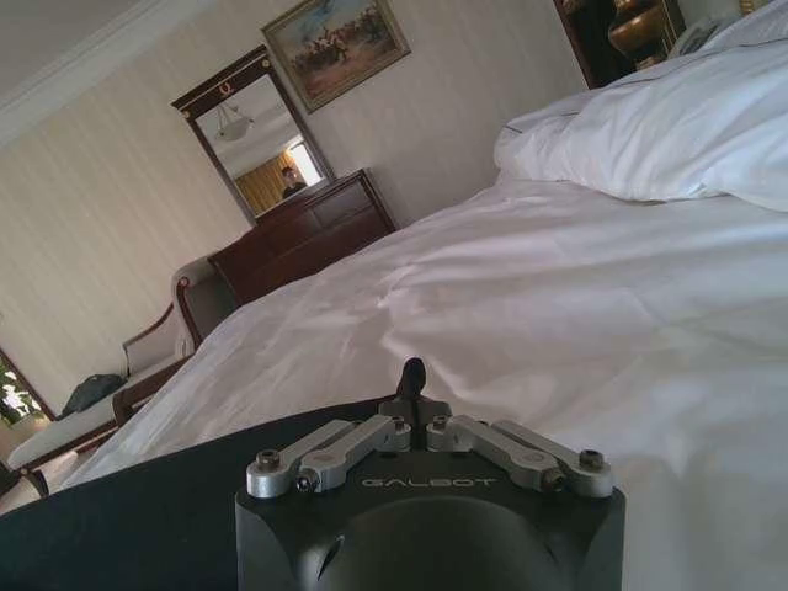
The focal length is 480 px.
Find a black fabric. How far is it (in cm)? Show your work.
Position in the image: (100, 384)
Endpoints: (64, 407), (117, 375)
Size in pixels = √((117 − 64)² + (407 − 375)²) = 62 px
True size ≈ 42.4 cm
Depth = focal length × true size / size in pixels = 480 × 42.4 / 62 = 328.3 cm
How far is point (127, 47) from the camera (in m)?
3.176
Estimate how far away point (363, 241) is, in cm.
304.7
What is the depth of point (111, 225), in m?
3.546
